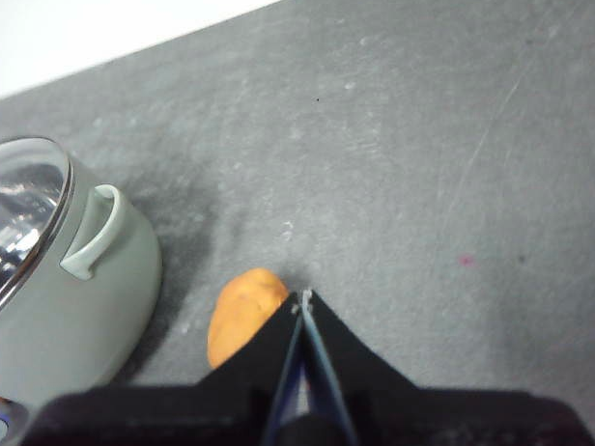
1. What's the depth of the potato at (242, 312) in this frame? Roughly is fine.
0.30 m from the camera.
2. Let me know the depth of pixel (415, 142). Roughly is fine.
Its depth is about 0.41 m.
3. Say the depth of pixel (155, 270). Roughly is fine.
Roughly 0.39 m.
4. camera to pixel (442, 12) distance pls
Roughly is fine.
It's about 0.51 m away.
